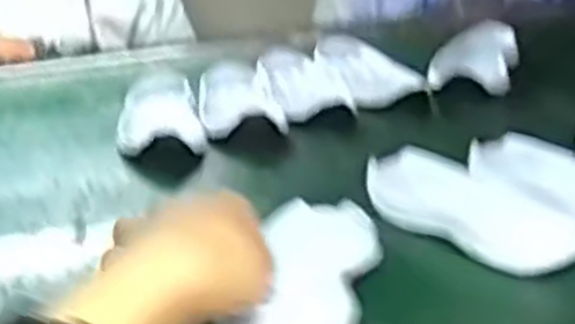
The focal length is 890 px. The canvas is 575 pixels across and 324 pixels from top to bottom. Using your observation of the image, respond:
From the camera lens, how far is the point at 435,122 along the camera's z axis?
2.521 feet

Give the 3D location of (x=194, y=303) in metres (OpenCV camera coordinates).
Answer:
(-0.034, 0.051, 0.319)

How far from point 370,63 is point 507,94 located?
0.435ft

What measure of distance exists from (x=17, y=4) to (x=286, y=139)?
84.3cm

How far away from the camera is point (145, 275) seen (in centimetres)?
31.7

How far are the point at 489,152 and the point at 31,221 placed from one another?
0.32 meters

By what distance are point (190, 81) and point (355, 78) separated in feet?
0.53

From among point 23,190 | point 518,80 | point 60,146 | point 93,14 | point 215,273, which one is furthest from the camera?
point 93,14

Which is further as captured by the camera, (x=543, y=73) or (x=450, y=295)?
(x=543, y=73)

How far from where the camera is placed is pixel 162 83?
780mm

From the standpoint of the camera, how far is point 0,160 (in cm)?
69.2

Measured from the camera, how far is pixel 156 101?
0.75m

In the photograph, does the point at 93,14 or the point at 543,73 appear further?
the point at 93,14

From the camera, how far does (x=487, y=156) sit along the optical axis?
0.63 m

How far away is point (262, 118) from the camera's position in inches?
27.95

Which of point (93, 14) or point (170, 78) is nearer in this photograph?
point (170, 78)

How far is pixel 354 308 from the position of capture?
0.43 m

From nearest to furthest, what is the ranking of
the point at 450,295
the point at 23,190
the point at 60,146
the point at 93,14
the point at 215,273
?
the point at 215,273 < the point at 450,295 < the point at 23,190 < the point at 60,146 < the point at 93,14

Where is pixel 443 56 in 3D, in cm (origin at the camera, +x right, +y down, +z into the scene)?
(14.5, -9.9, 85.9)

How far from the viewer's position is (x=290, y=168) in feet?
2.23

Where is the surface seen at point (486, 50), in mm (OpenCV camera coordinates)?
(185, -104, 866)

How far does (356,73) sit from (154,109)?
21.7 centimetres

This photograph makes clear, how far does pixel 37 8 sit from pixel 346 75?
29.12 inches
